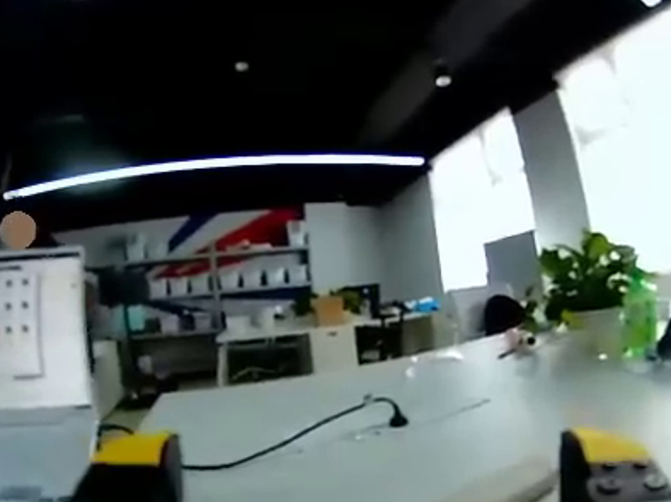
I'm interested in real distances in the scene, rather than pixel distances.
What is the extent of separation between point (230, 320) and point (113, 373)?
5.375 ft

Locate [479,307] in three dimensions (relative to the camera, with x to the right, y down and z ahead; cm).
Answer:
(78.5, 30.2, 181.7)

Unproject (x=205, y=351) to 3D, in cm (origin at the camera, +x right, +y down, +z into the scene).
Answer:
(-189.7, 139.4, 472.5)

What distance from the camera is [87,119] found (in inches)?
107.12

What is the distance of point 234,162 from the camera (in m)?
3.674

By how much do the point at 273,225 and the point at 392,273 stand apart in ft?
6.785

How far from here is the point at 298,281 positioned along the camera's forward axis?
5379 millimetres

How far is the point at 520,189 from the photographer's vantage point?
3.124 meters

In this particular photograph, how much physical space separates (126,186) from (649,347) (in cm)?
571.9

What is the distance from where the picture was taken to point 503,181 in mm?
3345

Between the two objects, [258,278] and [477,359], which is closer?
[477,359]

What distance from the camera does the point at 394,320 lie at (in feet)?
10.259

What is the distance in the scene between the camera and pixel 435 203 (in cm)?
456.7

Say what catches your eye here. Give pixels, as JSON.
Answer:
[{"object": "black cable", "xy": [312, 429]}]

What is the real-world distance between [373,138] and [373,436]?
3.982m

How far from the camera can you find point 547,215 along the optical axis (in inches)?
106.87

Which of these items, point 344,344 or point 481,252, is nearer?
point 344,344

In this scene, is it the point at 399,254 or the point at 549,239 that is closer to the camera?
the point at 549,239
